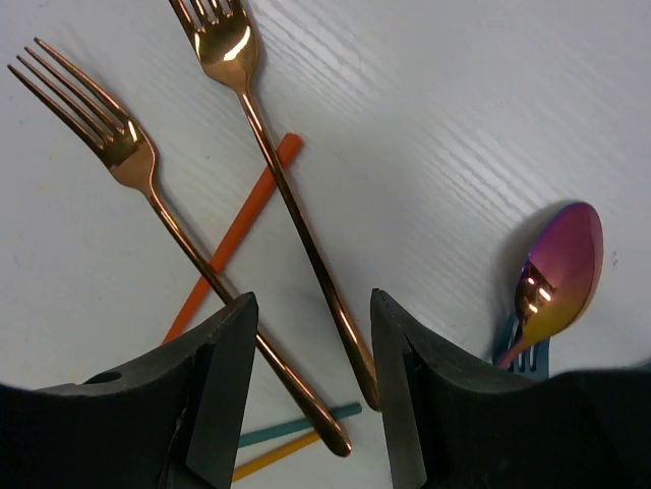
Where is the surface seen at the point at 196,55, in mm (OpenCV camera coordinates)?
(-49, -73, 151)

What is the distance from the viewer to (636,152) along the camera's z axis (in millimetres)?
149

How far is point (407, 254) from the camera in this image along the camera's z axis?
17.0 centimetres

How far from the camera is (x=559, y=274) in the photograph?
0.152 m

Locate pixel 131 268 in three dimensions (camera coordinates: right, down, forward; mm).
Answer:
(-91, 10, 186)

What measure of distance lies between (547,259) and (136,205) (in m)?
0.171

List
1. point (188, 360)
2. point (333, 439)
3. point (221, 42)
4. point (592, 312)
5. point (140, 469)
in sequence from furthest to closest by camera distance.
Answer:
point (333, 439) > point (592, 312) > point (221, 42) > point (188, 360) > point (140, 469)

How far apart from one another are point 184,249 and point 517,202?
13.9cm

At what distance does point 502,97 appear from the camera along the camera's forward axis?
149 millimetres

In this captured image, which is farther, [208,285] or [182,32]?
[208,285]

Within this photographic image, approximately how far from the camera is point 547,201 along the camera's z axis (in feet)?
0.516

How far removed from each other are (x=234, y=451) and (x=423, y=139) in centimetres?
12.6

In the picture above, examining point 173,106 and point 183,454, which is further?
point 173,106

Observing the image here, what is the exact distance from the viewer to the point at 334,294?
6.88 inches

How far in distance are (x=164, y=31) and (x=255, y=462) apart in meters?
0.205

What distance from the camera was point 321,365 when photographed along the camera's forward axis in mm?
189

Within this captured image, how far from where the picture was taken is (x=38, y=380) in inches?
8.35
